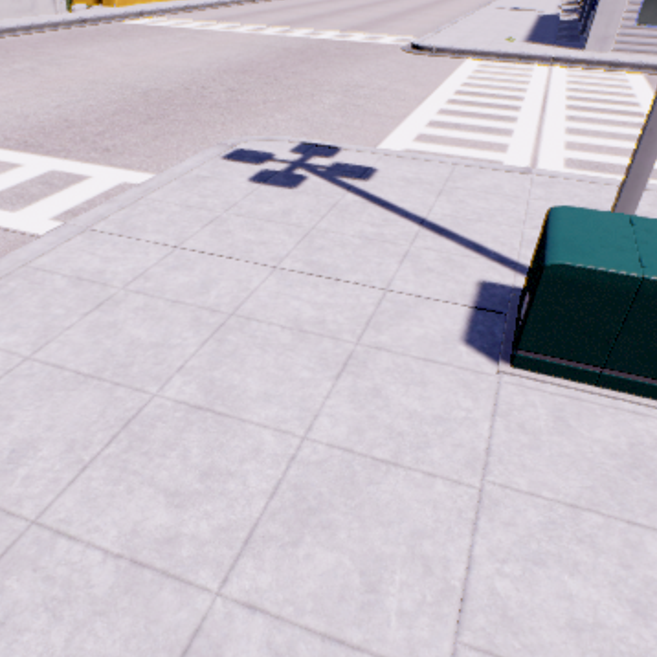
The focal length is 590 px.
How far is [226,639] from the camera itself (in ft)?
9.26

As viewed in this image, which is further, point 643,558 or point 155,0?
point 155,0

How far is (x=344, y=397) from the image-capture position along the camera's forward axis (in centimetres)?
468

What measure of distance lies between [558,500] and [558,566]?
55cm

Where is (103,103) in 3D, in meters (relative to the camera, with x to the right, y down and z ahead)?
(-5.50, -5.37, 14.33)

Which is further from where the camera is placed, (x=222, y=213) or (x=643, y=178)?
(x=222, y=213)

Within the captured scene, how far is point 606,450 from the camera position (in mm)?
4385

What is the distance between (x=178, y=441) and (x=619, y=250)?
3.68m

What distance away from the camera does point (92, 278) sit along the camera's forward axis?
20.0ft

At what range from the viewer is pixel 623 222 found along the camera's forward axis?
17.9 ft

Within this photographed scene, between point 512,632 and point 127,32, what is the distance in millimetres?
29476

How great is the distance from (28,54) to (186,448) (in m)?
21.3

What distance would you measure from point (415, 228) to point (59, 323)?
460 centimetres

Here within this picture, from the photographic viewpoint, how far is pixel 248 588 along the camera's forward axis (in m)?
3.10

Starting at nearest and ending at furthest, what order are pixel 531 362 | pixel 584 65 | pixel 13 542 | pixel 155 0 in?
pixel 13 542 < pixel 531 362 < pixel 584 65 < pixel 155 0

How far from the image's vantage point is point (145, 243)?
22.8 feet

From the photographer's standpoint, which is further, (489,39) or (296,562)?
(489,39)

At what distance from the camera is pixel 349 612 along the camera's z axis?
304 cm

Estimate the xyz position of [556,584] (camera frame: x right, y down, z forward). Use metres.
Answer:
(1.27, 1.46, 3.33)

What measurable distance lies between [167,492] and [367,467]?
1366mm

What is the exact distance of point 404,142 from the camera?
41.7ft

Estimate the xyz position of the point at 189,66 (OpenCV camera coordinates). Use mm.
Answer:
(-4558, -8292, 19455)

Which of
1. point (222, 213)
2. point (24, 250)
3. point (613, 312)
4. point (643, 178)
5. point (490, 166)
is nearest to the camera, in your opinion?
point (613, 312)
